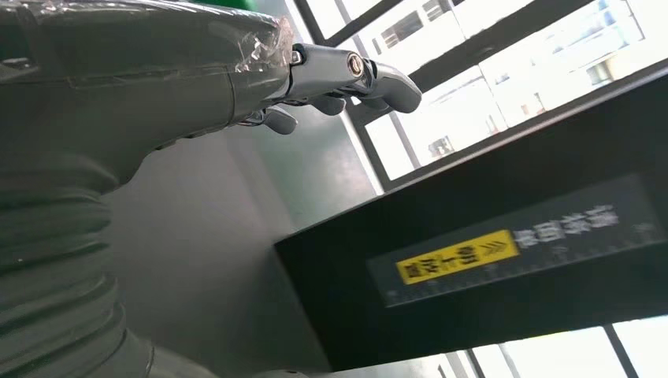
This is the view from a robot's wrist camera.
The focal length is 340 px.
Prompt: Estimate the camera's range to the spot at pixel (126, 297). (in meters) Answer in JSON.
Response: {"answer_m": 0.225}

